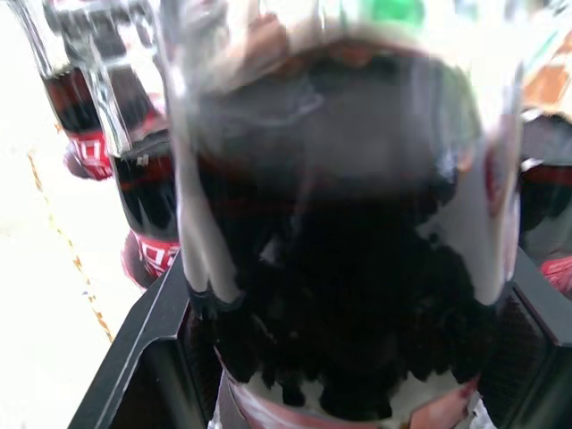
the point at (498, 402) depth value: 6.3 cm.
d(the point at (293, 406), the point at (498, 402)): 3.7 cm.
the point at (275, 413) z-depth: 6.2 cm.
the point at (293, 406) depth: 6.0 cm.
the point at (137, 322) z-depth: 6.2 cm.
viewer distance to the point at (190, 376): 6.3 cm.
